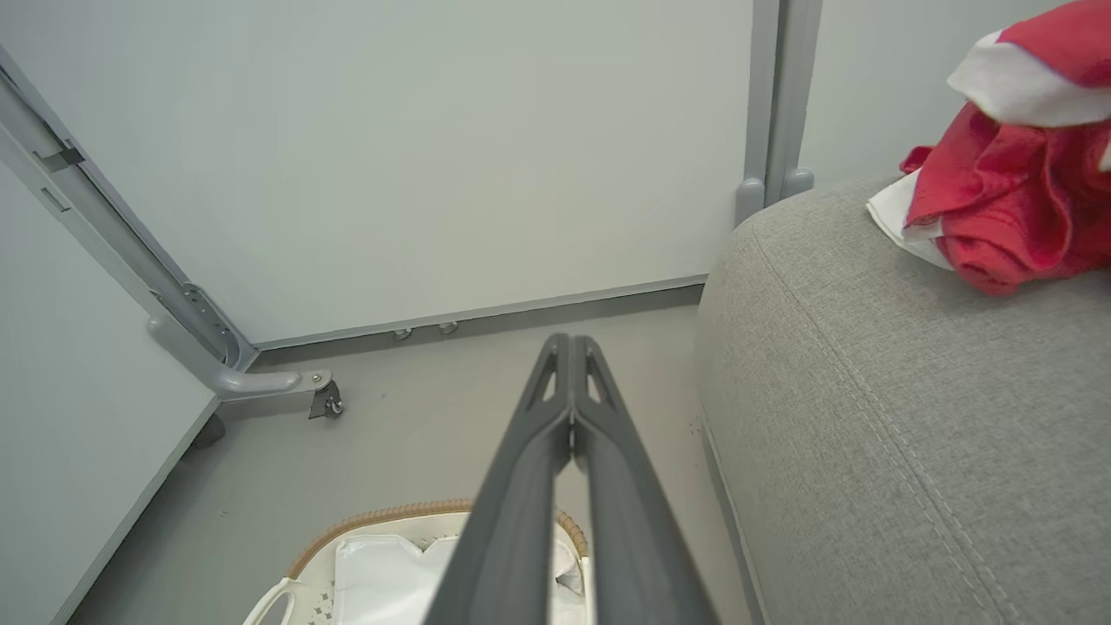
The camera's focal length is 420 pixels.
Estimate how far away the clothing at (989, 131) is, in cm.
21.0
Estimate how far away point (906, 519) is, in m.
0.186
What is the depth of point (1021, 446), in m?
0.170
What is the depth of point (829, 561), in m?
0.219
